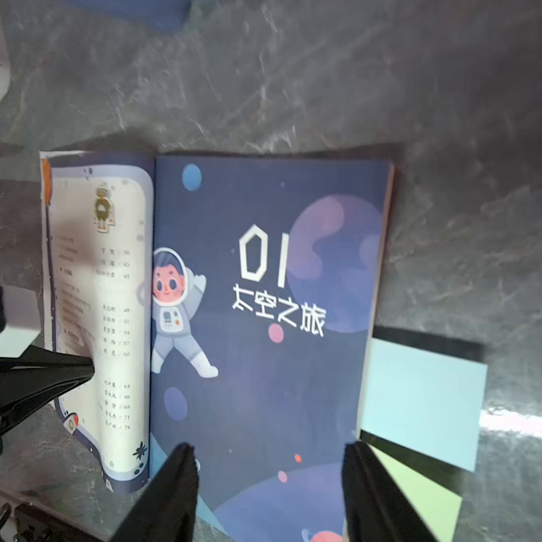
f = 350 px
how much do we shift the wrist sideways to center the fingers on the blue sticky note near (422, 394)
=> right by 8 centimeters
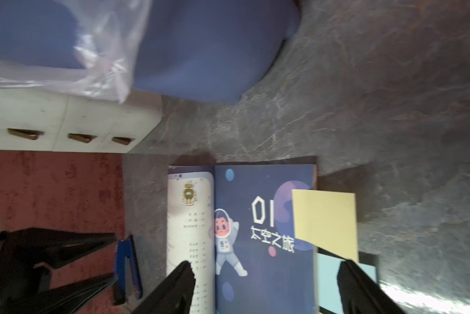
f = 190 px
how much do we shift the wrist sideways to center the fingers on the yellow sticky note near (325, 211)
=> right by 6 centimeters
